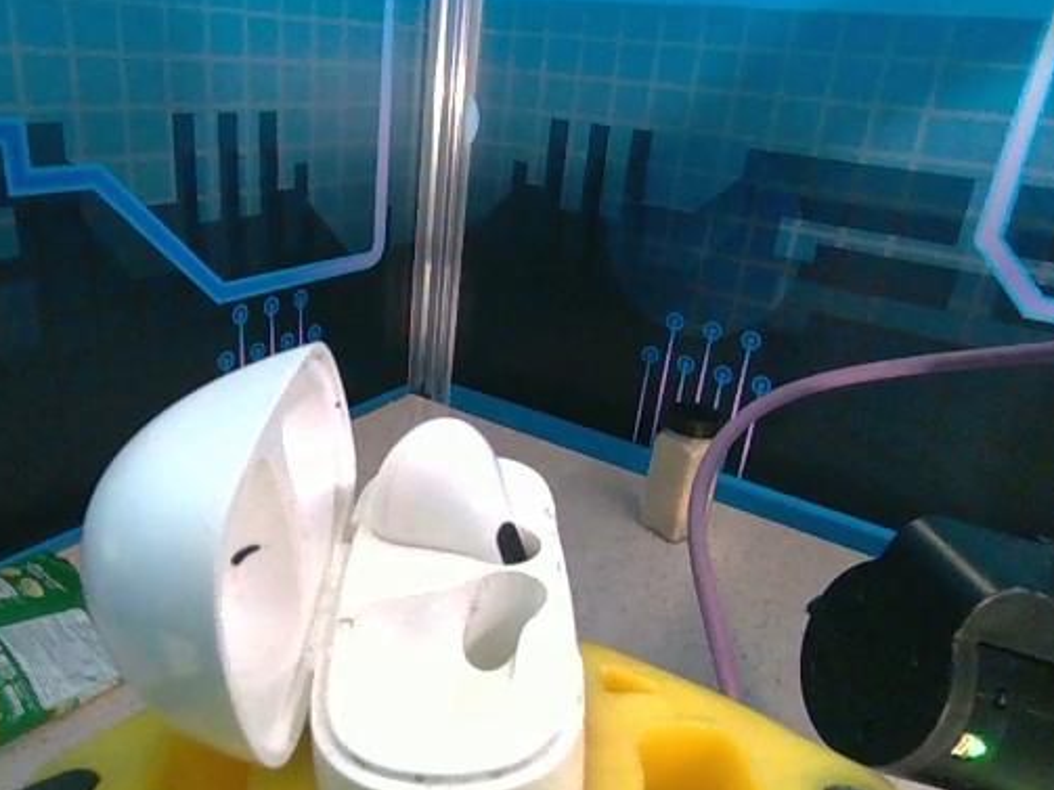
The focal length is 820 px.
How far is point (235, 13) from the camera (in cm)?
63.2
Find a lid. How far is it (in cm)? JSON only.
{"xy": [218, 514], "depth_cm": 5.4}
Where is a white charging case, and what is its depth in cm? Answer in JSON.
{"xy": [260, 604], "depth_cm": 5.7}
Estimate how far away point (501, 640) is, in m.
0.07
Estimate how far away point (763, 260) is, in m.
0.72
